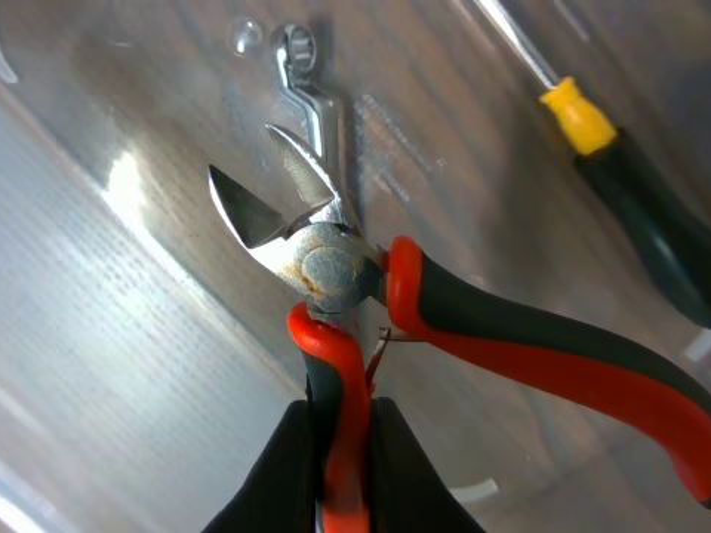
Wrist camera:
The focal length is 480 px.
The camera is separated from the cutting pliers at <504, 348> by 8.4 cm.
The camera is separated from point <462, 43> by 15.9 cm.
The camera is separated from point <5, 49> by 16.3 cm.
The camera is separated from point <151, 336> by 19.3 cm.
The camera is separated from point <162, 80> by 16.5 cm.
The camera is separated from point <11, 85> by 16.7 cm.
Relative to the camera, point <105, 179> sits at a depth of 17.5 cm.
